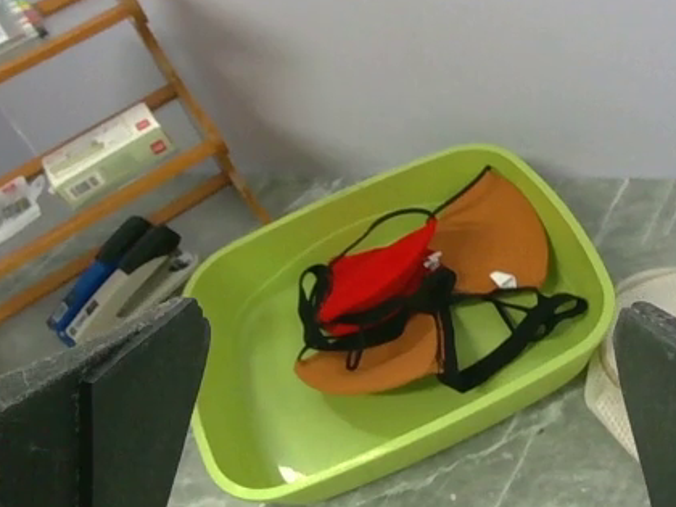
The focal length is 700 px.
estimated 3D distance, the surface at column 256, row 417 to the surface at column 160, row 116: 331 millimeters
estimated 3D distance, the surface at column 539, row 166 to the surface at column 538, row 201: 113 millimeters
estimated 3D distance, the surface at column 325, row 173 to the surface at column 23, row 427: 775 millimeters
farther from viewpoint the surface at column 23, row 427 vs the surface at column 325, row 173: The surface at column 325, row 173
further back: the surface at column 256, row 417 or the surface at column 41, row 506: The surface at column 256, row 417
the surface at column 160, row 116 distance from lens: 762 millimeters
camera range to the surface at column 539, row 166: 734 millimeters
distance camera to the surface at column 538, row 201: 635 millimeters
